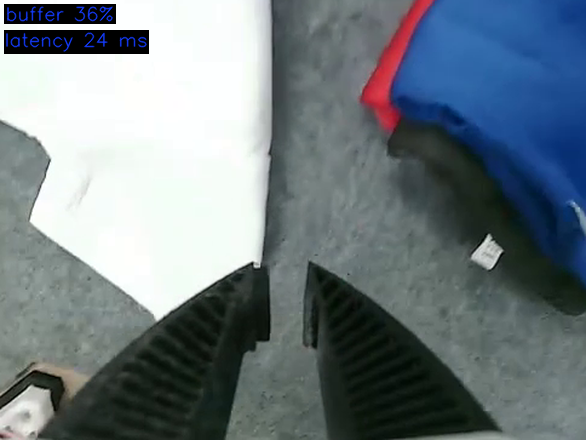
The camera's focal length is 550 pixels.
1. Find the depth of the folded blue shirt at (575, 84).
22.6 centimetres
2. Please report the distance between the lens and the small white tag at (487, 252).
25.9 centimetres
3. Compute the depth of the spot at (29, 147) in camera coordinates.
24.6 centimetres
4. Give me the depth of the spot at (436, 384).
9.5 centimetres
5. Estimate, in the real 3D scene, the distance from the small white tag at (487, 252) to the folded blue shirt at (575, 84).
8.3 centimetres
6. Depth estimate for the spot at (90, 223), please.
25.5 centimetres
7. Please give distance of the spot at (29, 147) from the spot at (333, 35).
14.7 centimetres
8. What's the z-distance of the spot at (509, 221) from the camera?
24.0 centimetres
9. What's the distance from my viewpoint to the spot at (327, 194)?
26.8 centimetres
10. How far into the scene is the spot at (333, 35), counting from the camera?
25.6 centimetres
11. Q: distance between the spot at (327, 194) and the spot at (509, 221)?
8.4 centimetres
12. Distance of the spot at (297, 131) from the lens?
26.1 centimetres
